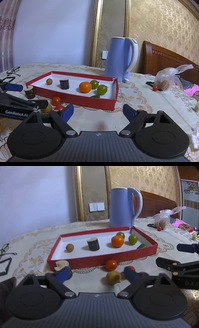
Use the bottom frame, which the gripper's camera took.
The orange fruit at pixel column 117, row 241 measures 4.4 cm across.
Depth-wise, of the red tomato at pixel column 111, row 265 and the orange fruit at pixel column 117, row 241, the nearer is the red tomato.
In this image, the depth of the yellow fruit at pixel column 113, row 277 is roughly 16.3 cm.
